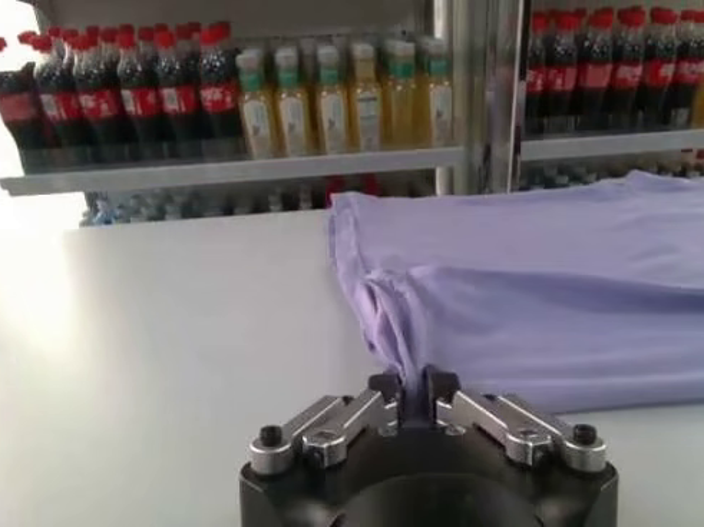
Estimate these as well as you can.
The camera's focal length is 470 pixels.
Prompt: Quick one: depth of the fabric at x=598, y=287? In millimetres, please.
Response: I'd estimate 273 mm.

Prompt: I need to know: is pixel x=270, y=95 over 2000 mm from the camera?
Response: no

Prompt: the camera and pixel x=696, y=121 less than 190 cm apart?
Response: yes

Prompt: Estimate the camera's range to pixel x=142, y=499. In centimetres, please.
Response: 19.0 cm or so.

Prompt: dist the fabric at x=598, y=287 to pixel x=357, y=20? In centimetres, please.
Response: It's about 109.9 cm.

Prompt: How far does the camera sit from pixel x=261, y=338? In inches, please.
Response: About 11.1 in from the camera.

